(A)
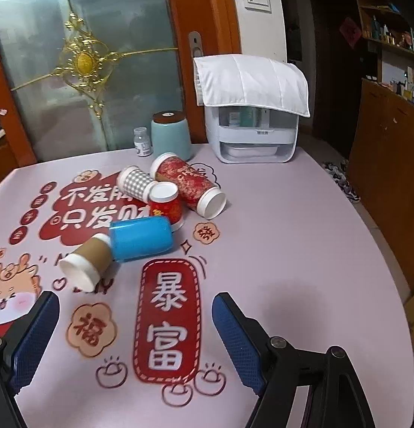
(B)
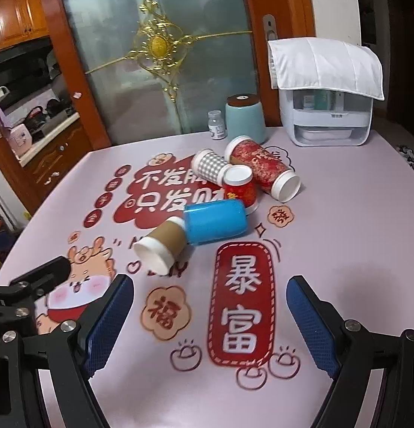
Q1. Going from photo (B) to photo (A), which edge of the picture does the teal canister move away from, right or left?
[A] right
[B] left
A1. A

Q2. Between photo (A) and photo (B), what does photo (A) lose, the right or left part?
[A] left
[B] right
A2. A

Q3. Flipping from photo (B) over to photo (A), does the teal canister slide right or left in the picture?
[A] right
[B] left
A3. B

